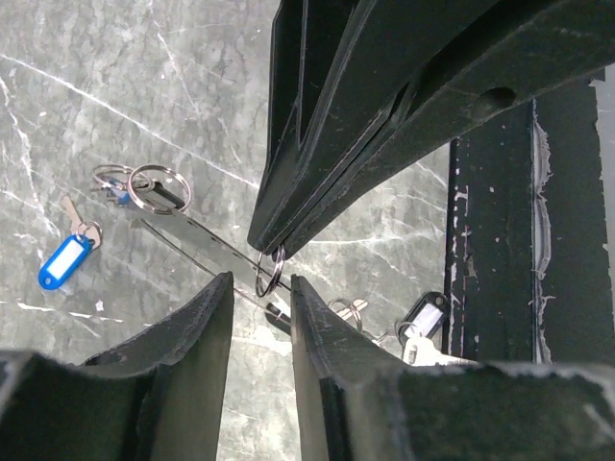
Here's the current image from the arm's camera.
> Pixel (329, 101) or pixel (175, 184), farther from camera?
pixel (175, 184)
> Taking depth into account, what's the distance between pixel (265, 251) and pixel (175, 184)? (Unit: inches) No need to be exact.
9
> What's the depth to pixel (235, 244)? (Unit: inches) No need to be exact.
13
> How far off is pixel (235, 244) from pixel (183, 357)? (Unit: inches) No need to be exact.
10
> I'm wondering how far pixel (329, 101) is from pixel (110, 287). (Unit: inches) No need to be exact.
11
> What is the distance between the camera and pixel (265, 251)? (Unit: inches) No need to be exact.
5
